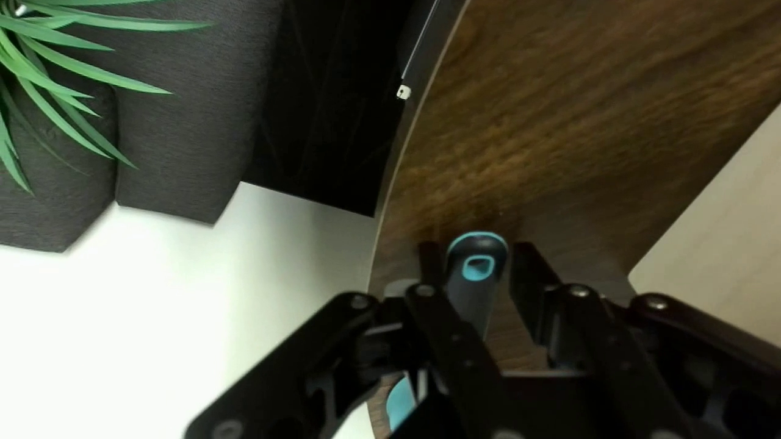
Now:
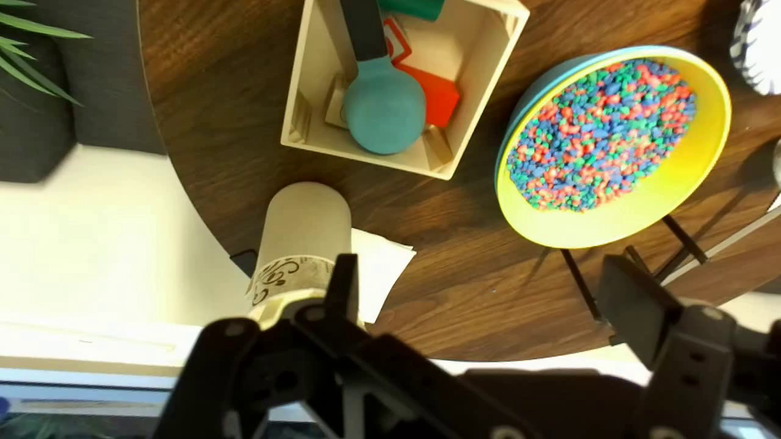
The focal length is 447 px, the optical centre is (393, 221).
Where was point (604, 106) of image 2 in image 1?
out of view
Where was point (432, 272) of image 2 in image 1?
out of view
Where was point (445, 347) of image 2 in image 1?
out of view
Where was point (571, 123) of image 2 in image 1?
out of view
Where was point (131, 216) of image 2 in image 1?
[165, 298]
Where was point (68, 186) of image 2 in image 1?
[96, 255]
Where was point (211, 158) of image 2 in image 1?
hidden
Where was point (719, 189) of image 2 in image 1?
out of view
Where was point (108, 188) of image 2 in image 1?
[142, 260]
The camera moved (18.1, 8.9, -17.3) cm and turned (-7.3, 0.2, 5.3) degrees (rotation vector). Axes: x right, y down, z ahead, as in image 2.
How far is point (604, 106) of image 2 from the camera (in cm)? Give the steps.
Same point in image 1: out of view, so can't triangulate
Depth ≈ 36.9 cm
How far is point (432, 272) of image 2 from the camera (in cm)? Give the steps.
Same point in image 1: out of view, so can't triangulate
Depth ≈ 51.8 cm
